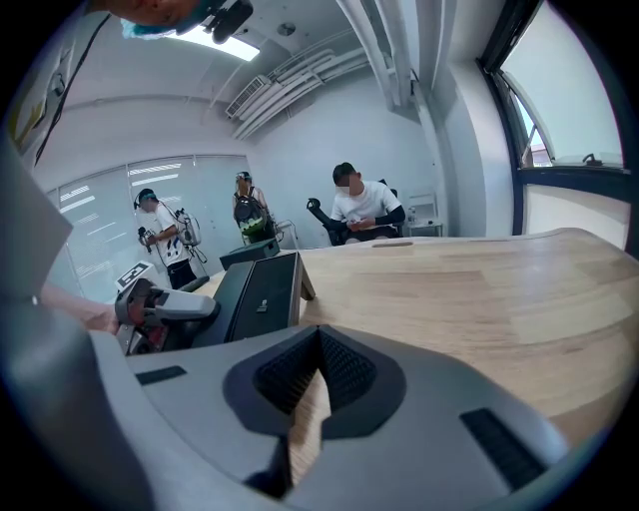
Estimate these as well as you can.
From the viewpoint of this photo, point 303,298 is 268 mm away.
Subtracting the depth of point 289,278 from that of point 227,215 gives 2294 mm.
distance from the handset at 231,298 to point 303,298 is roughly 133 mm
The range from the camera to the handset at 231,298 is 162 mm.
Point 203,273 is farther from the camera than point 238,331 by 1978 mm.
Point 207,151 is at a depth of 2014 mm.
The range from the camera to point 276,132 is 2389 mm.
